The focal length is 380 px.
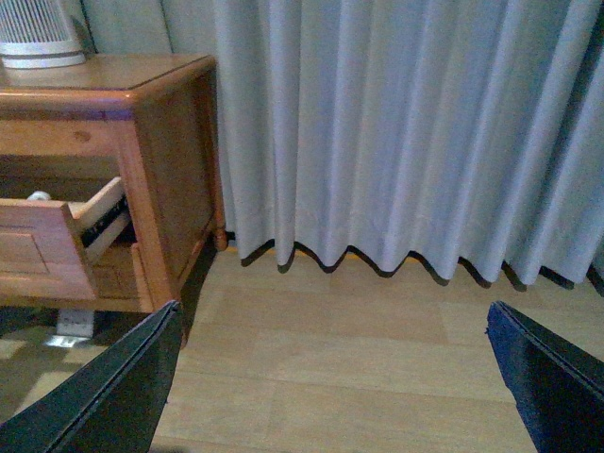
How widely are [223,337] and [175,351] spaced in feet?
2.422

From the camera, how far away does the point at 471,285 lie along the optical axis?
0.953m

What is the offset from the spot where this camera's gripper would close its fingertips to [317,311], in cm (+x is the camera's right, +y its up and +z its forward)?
(2.7, -16.3, 76.4)

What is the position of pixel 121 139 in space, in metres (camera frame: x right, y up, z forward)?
(-0.244, 0.124, 0.505)

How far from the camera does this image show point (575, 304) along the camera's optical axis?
0.896 meters

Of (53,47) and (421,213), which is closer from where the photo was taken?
(53,47)

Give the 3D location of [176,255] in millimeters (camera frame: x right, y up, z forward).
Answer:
(-222, -43, 665)

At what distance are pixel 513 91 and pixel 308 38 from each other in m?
0.408

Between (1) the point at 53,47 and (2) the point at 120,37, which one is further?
(2) the point at 120,37

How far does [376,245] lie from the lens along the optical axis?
37.00 inches

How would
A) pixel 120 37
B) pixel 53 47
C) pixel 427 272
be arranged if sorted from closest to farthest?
pixel 53 47 → pixel 120 37 → pixel 427 272

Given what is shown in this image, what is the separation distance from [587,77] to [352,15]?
0.444 m

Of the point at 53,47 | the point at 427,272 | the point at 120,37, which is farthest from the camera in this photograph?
the point at 427,272

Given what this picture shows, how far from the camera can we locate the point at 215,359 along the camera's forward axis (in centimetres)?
74.5

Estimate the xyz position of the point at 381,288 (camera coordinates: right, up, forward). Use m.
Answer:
(0.199, -0.143, 0.940)

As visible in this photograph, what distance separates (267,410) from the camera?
65.7 cm

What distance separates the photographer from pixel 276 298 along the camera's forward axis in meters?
0.897

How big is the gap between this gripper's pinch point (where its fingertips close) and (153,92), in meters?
0.522

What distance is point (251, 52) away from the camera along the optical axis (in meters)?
0.758

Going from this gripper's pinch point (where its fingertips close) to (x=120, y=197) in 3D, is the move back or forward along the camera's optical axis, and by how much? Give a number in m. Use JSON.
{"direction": "forward", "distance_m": 0.467}

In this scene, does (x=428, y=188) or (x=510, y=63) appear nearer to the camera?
(x=510, y=63)

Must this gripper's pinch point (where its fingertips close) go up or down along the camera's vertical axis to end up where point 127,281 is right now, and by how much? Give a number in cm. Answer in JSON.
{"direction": "down", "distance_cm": 6.3}

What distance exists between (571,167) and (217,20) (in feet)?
2.424

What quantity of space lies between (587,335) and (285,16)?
912mm

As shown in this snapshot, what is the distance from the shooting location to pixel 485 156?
75.4 cm

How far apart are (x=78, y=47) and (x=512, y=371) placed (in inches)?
33.30

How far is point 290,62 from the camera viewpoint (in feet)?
2.375
